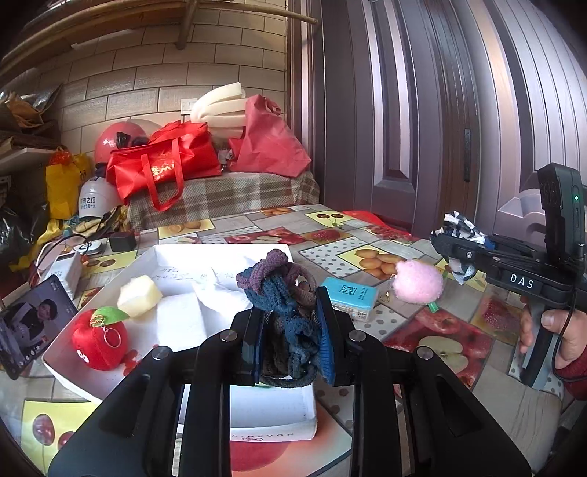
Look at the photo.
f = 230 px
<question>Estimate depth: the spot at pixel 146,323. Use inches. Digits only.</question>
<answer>8.8</answer>
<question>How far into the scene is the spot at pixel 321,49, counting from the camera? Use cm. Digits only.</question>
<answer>74.5</answer>
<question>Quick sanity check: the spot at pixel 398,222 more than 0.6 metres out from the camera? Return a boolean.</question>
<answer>True</answer>
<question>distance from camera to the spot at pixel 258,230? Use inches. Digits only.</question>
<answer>22.8</answer>
